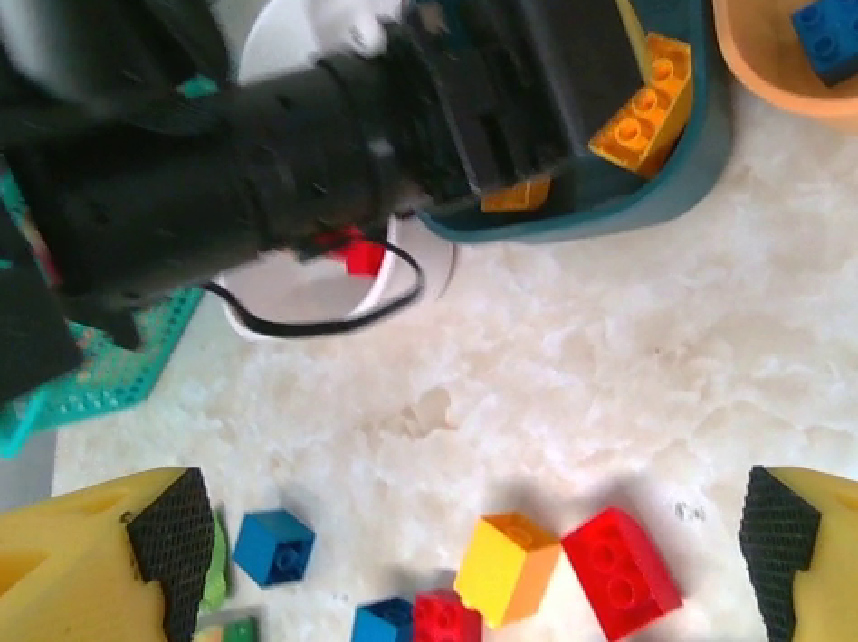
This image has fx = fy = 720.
Operator: Hooking the blue brick at (276, 543) and towing it leftward across the picture would take it which way, away from the centre or toward the centre?
Robot: Away from the centre
Operator: Scanning the photo from its right edge to its left, does the centre come before or after the blue brick at (276, 543)?
Robot: Before
